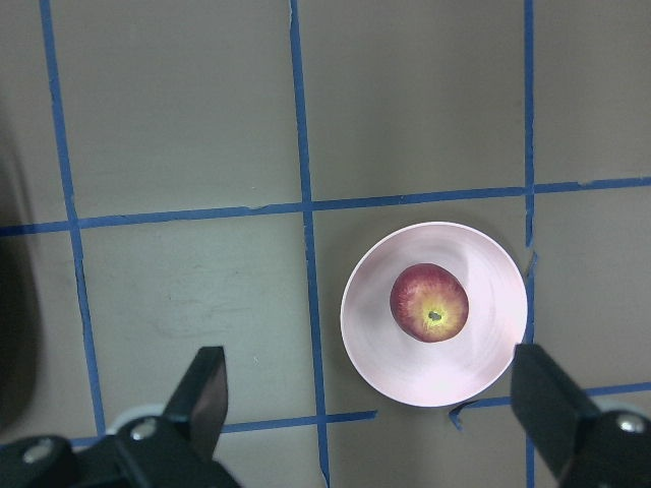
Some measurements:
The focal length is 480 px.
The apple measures 0.075 metres across.
